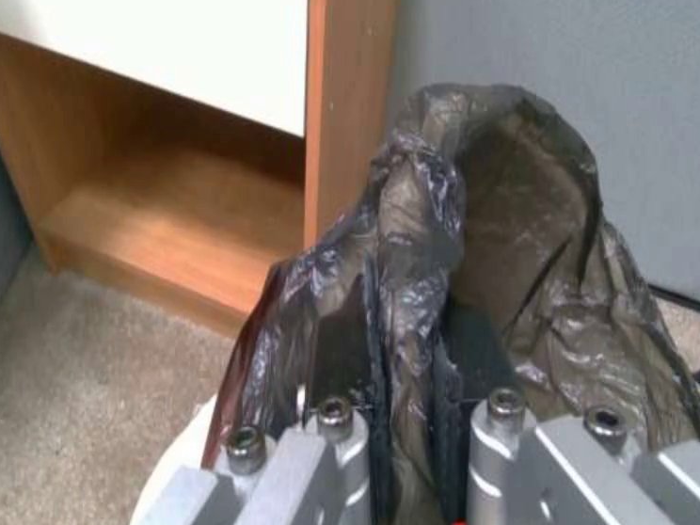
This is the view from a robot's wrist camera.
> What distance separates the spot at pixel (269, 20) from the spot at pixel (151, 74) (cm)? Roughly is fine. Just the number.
13
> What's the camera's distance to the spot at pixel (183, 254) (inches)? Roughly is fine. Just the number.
25
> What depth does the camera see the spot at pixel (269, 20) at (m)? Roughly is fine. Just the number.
0.34
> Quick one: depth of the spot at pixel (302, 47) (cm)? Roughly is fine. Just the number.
34
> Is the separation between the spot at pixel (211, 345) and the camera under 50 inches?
yep
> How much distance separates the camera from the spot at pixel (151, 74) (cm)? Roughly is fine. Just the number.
40
